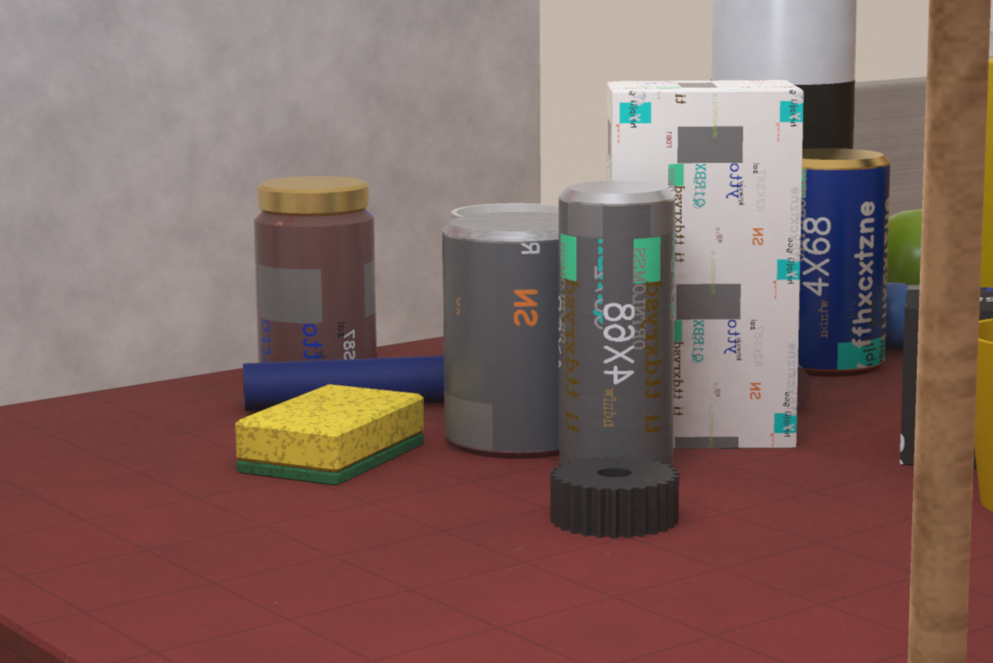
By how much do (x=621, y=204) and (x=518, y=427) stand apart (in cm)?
13.1

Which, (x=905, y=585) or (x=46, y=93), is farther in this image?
(x=46, y=93)

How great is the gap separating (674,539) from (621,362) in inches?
3.99

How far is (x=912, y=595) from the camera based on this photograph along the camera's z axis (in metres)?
0.468

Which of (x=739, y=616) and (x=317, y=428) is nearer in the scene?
(x=739, y=616)

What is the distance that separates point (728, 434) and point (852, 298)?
18.2 centimetres

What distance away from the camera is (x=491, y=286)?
981mm

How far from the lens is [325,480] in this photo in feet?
3.134

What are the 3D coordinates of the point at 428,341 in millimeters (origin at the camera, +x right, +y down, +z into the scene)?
(-42, 6, 1276)

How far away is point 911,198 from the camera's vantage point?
10.353ft

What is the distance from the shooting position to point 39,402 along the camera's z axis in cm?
112.3

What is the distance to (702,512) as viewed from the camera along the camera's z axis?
907 mm

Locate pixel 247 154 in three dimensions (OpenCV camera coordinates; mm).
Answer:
(-183, -129, 1526)

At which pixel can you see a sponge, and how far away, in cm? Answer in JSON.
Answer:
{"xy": [330, 434], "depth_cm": 95.0}

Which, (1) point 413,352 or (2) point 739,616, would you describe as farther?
(1) point 413,352

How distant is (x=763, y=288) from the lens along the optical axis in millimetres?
997

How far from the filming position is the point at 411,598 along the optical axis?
0.797m

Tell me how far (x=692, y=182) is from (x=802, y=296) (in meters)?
0.197
